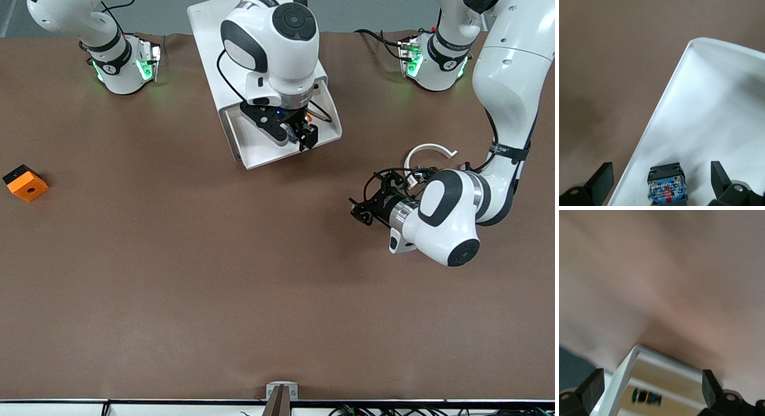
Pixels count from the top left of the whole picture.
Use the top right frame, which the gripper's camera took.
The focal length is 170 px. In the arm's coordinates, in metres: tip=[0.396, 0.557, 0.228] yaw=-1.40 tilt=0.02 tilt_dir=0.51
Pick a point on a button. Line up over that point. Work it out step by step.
Button: at (666, 185)
Where the gripper would land: (663, 149)
Gap right in the picture ≈ 0.004 m
Gap up in the picture ≈ -0.026 m
Picture right, in the arm's axes = (cos(yaw), sin(yaw)) = (cos(-1.40), sin(-1.40)) = (0.170, -0.985)
Picture up, in the arm's axes = (-sin(yaw), cos(yaw)) = (0.985, 0.170)
Move = gap right · picture right + gap up · picture up = 0.004 · (0.170, -0.985) + (-0.026) · (0.985, 0.170) = (-0.025, -0.008) m
Goal = tip + move = (0.396, 0.557) + (-0.025, -0.008) = (0.371, 0.549) m
Distance to move = √((-0.025)² + (-0.008)²) = 0.026 m
Already lined up (within 0.02 m)? 0.026 ≥ 0.02, so no
